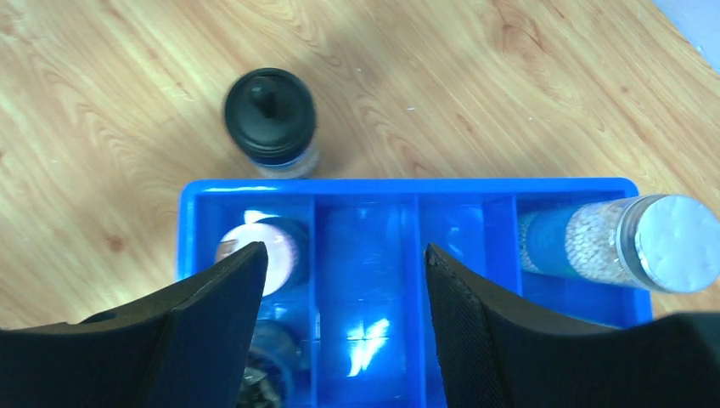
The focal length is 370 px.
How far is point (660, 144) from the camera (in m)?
0.383
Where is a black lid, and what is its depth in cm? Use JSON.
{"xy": [268, 102], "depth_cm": 21.8}
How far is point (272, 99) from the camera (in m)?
0.219
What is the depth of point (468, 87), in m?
0.372
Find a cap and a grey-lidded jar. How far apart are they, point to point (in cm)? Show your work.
Cap: at (678, 225), depth ≈ 20.7 cm
Grey-lidded jar: at (636, 241), depth ≈ 20.5 cm
Difference across the image ≈ 2.8 cm
Depth difference = 20.7 − 20.5 = 0.2 cm
Straight-line distance = √(difference across the image² + depth difference²) = √(2.8² + 0.2²) = 2.8 cm
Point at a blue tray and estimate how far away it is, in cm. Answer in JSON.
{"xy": [356, 314], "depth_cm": 33.6}
